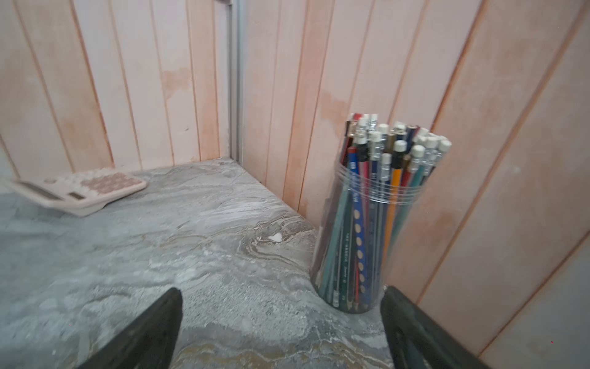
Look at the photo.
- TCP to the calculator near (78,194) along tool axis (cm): 22.4
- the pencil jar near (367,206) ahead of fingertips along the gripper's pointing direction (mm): 89
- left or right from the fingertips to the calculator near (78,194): left
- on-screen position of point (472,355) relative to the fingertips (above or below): below
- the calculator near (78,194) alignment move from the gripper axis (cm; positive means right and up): -33.7, -7.5
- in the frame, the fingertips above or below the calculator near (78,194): below
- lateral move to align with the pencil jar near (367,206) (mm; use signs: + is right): 69
